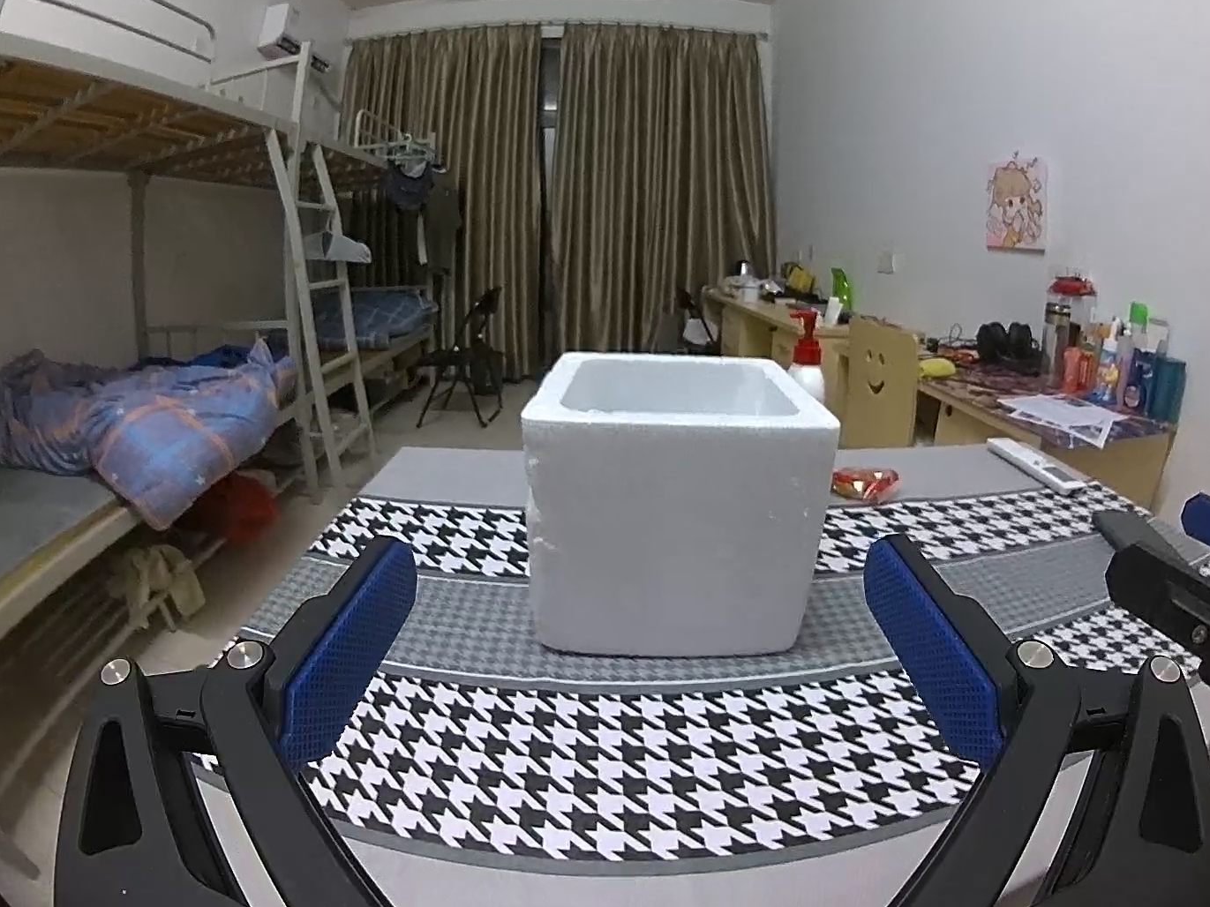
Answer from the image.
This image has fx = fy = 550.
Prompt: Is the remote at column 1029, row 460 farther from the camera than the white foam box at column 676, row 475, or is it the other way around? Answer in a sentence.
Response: Of the remote at column 1029, row 460 and the white foam box at column 676, row 475, the more remote from the camera is the remote.

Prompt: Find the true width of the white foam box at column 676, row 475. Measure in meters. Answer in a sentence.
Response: The white foam box at column 676, row 475 is approximately 0.167 m in width.

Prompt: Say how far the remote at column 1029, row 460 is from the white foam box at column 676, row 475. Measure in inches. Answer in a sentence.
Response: The straight-line distance between the remote at column 1029, row 460 and the white foam box at column 676, row 475 is 23.6 in.

